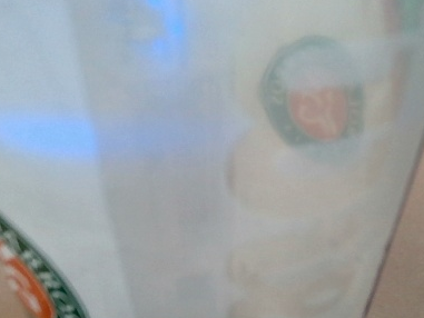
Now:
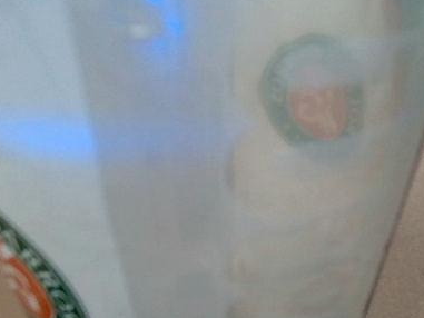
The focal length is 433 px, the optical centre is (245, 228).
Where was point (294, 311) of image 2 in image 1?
moved
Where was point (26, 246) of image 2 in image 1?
on the gripper
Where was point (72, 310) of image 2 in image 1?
on the gripper
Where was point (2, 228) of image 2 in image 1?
on the gripper
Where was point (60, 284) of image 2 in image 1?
on the gripper
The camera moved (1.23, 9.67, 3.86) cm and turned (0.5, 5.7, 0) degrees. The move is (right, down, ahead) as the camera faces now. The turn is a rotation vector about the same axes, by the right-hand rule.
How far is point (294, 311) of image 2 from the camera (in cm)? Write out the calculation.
Match in image 1: it moved, so can't triangulate
Estimated depth ≈ 8.0 cm
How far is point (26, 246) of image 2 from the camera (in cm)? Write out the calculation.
Match in image 1: it moves with the camera, so can't triangulate
Estimated depth ≈ 7.0 cm
